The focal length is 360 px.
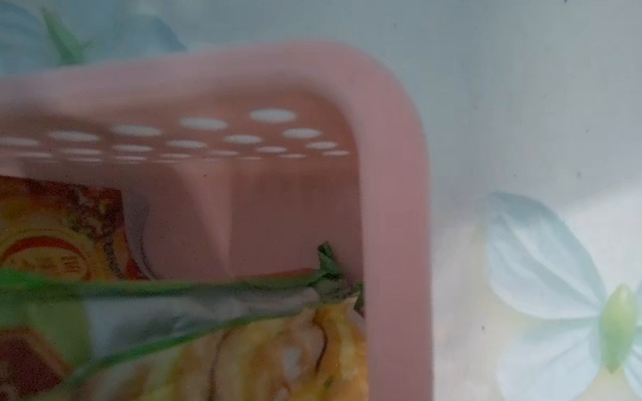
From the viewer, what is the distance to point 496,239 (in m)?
0.128

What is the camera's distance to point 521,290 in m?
0.125

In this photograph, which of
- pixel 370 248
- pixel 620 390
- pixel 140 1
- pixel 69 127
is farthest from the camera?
pixel 140 1

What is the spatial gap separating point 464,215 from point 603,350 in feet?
0.242

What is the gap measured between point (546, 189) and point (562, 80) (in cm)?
3.6

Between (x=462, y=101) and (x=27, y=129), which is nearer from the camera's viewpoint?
(x=27, y=129)

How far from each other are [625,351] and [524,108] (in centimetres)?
9.6

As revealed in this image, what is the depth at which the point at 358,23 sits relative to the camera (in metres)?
0.143

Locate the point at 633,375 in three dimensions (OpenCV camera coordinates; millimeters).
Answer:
(120, 63, 112)

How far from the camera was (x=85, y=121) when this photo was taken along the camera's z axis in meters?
0.080

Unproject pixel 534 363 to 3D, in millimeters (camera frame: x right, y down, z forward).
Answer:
(84, 60, 123)

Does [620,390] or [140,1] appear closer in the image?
[620,390]

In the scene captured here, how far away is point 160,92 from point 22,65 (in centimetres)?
15.4

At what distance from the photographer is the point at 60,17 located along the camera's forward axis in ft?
0.584

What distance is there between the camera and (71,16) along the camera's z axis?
0.579 feet

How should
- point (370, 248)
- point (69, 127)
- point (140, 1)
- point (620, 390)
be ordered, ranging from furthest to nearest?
1. point (140, 1)
2. point (620, 390)
3. point (69, 127)
4. point (370, 248)

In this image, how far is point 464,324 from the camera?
13.1 cm

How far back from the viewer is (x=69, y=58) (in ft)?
0.583

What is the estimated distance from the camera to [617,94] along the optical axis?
11.6 cm

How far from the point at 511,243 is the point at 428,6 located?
0.087m

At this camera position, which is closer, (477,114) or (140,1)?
(477,114)

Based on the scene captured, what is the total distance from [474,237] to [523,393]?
63 millimetres

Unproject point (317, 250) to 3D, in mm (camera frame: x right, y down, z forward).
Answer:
(0, 19, 144)
